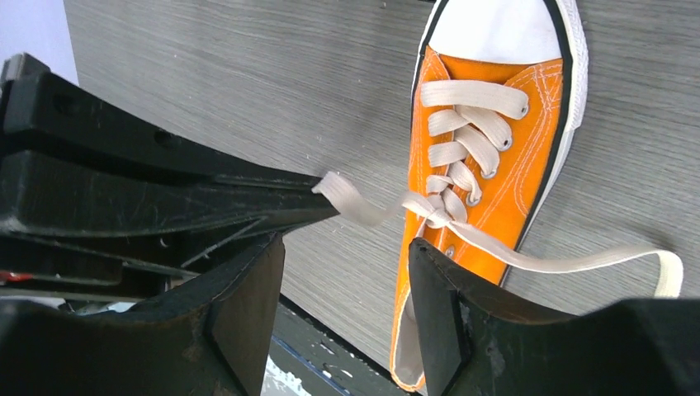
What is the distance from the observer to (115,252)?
0.128 metres

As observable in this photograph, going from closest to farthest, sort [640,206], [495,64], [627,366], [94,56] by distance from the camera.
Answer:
1. [627,366]
2. [495,64]
3. [640,206]
4. [94,56]

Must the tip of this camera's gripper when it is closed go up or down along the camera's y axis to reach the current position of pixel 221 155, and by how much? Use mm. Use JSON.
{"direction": "up", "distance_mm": 35}

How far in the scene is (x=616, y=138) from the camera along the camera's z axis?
186mm

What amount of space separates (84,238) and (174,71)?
33.5 cm

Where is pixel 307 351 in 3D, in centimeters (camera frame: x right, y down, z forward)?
(-5.2, 17.7, 41.3)

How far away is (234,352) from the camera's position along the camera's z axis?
0.281ft

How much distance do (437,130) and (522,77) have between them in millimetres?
45

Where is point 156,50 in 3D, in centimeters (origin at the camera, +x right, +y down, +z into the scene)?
(-22.1, -16.8, 40.0)

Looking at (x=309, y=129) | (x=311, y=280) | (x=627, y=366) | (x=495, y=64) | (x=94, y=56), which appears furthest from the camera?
(x=94, y=56)

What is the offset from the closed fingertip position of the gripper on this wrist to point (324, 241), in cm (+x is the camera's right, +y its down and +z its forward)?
(-2.3, 2.3, 19.0)

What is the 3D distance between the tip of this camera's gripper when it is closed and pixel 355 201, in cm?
3.0

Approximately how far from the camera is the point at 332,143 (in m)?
0.297

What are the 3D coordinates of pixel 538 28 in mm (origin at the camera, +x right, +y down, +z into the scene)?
(84, -77, 159)

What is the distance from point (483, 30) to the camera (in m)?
0.167

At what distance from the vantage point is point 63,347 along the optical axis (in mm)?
39

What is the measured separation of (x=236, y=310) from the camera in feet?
0.285

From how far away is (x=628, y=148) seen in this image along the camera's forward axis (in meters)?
0.185

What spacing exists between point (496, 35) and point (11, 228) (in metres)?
0.193

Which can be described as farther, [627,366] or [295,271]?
[295,271]

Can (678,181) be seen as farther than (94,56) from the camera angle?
No

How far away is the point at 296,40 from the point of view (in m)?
0.285

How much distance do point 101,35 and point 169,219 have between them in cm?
47.5

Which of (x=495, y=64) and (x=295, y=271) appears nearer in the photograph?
(x=495, y=64)

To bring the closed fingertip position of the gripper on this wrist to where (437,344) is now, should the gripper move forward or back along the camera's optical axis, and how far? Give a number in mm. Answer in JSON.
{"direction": "back", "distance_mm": 55}

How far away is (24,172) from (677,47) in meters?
0.257

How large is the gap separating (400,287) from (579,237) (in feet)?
0.370
